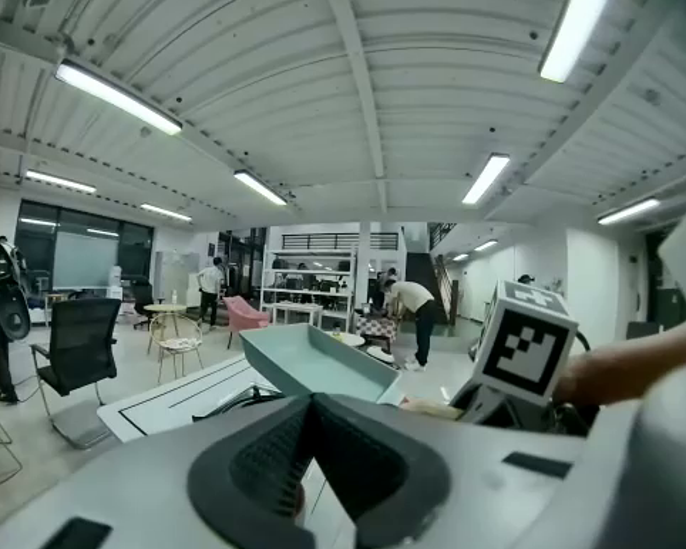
Q1. If you measured from the camera, how much farther would the point at (292, 262) be than the pan at pixel (315, 356)? (in feet)
A1. 13.2

Q2. Measured from the camera, is the point at (197, 360) farther than the point at (493, 222)? Write 1 for yes and 0 for no.
A2. 0

Q3. What's the length of the vector from the point at (376, 107) to the pan at pixel (315, 356)? (in feet)
A3. 7.8

